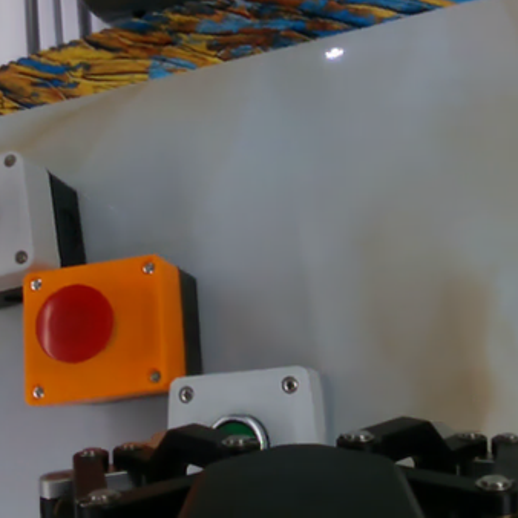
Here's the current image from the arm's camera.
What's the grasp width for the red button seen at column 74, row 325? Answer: 3.9 centimeters
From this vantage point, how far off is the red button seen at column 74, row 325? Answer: 35.2 centimeters
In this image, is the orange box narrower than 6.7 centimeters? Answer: Nope
